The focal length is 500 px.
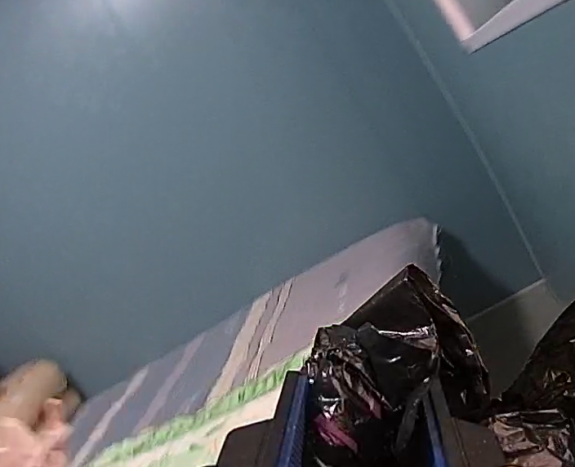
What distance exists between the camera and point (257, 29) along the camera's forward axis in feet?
5.386

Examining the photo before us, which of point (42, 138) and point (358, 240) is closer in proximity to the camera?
point (358, 240)

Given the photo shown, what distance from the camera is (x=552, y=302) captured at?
1.485m

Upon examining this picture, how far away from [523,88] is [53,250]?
2.030 metres

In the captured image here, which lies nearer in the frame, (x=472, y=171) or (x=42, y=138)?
(x=472, y=171)

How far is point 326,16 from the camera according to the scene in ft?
5.176

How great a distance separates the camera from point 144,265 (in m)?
1.990

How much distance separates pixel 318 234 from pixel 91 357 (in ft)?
4.144

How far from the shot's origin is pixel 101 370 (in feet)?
7.248

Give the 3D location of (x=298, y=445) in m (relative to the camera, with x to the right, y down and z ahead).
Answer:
(0.001, 0.043, 0.097)

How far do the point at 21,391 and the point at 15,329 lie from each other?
44.8 cm

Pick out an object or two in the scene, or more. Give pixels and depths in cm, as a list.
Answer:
- black plastic bag [388, 445]: 10.3 cm

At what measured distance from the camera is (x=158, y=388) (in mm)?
1656

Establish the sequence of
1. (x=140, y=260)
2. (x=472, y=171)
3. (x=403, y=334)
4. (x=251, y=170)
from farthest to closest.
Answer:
(x=140, y=260), (x=251, y=170), (x=472, y=171), (x=403, y=334)

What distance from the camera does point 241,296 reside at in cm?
192.9

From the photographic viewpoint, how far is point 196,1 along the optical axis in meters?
1.660

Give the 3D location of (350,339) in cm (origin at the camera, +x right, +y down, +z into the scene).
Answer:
(1.5, 2.5, 11.7)

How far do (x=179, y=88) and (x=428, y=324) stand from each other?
178.7cm
